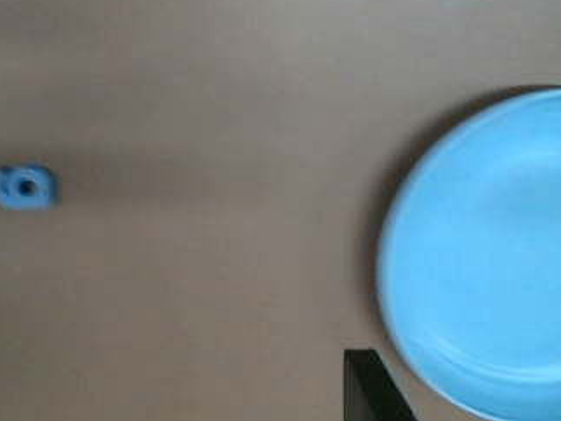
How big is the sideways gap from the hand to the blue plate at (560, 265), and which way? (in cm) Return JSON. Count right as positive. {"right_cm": 22.4}
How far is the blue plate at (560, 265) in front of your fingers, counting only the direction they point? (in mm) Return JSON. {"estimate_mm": 213}
